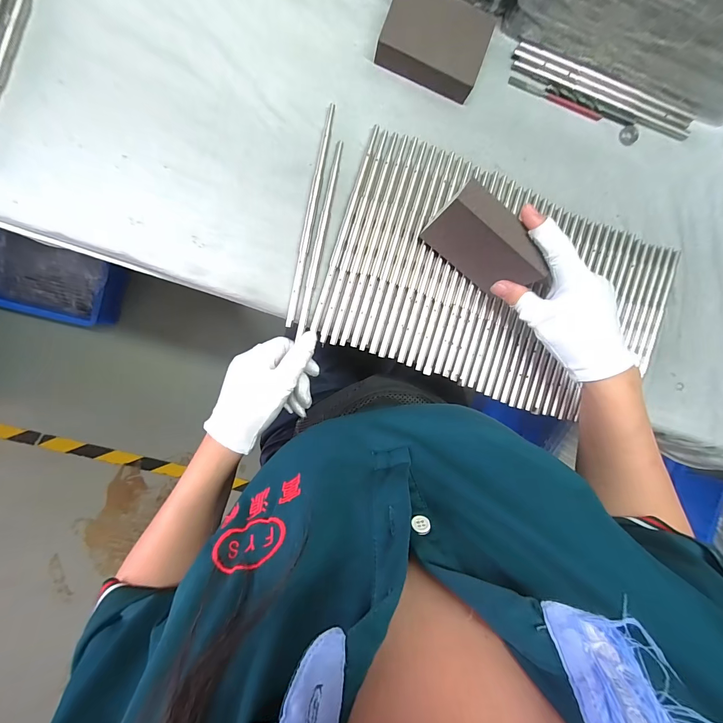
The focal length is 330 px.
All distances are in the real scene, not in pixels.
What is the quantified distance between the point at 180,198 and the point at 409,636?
362 mm

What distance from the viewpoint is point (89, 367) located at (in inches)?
46.04

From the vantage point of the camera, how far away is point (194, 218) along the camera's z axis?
30.4 centimetres

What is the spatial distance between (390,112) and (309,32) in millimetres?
103

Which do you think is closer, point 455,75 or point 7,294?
point 455,75

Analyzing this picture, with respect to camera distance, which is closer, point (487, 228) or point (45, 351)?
point (487, 228)

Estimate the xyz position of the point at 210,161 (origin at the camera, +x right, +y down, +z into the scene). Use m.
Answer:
(-0.138, -0.183, 0.303)

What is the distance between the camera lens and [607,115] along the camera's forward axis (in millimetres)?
352

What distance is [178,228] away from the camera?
0.990 feet

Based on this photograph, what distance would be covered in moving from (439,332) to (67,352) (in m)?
1.316

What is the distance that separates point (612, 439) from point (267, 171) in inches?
15.45

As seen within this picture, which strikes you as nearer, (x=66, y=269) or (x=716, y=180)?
(x=716, y=180)

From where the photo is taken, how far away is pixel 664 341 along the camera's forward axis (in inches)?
14.51

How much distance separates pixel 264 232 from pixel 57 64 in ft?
0.698

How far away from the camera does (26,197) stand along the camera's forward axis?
0.934 ft

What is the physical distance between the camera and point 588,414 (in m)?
0.299

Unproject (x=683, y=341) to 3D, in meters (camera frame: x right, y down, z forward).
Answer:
(0.366, -0.023, 0.376)

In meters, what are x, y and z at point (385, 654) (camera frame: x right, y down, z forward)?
(0.010, 0.129, 0.146)

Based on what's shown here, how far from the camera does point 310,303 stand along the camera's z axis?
0.320 meters

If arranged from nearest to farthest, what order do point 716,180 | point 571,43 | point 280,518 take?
point 280,518
point 571,43
point 716,180

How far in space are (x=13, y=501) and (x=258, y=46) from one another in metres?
1.888

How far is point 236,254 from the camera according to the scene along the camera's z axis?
0.312 metres

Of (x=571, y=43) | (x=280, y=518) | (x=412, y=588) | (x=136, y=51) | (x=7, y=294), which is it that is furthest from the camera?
(x=7, y=294)
